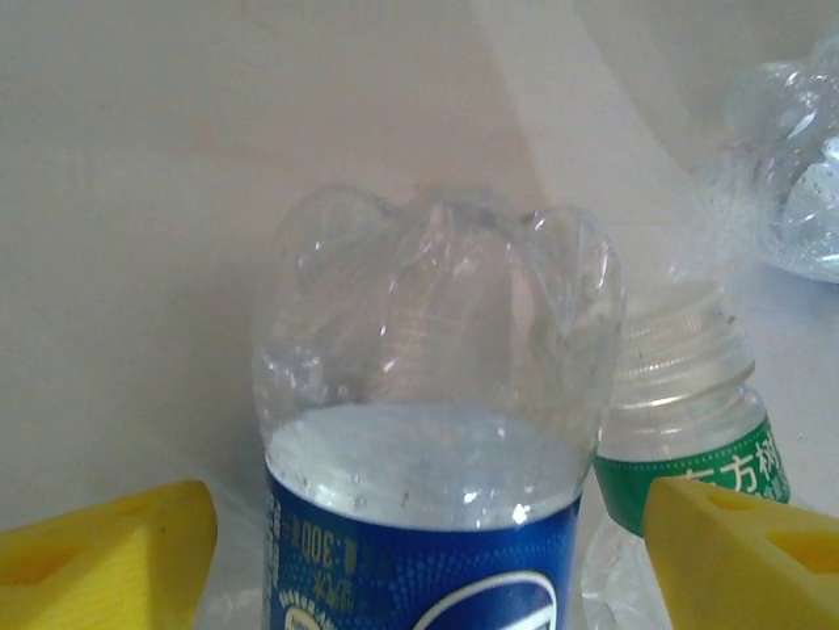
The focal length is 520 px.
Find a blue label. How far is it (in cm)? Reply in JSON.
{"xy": [420, 565], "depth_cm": 6.9}
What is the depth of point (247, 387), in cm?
11.8
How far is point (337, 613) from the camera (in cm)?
7.2
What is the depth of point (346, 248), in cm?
12.2
